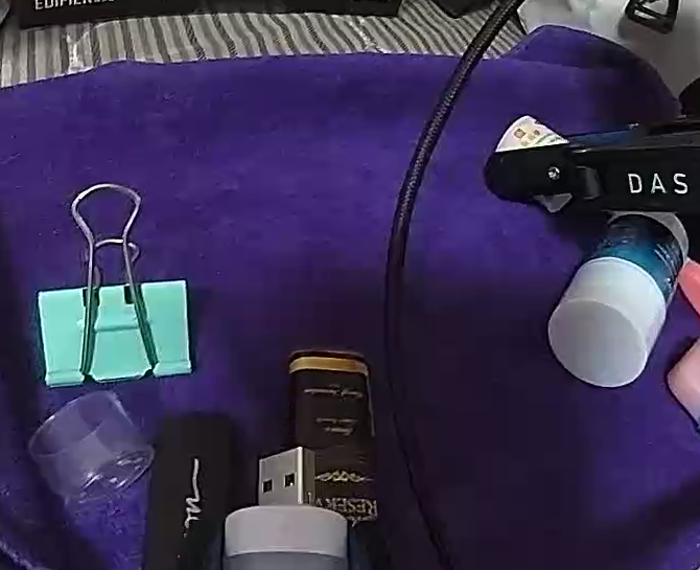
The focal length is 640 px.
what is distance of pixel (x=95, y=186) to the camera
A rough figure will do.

20 cm.

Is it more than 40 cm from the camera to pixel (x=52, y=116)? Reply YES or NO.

NO.

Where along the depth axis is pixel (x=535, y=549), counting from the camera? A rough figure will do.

17 cm.

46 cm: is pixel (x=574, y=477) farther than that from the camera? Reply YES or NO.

NO.

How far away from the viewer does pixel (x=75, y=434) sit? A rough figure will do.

13 cm.

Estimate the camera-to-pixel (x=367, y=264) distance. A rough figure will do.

22 cm.

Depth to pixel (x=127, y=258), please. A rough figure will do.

20 cm.

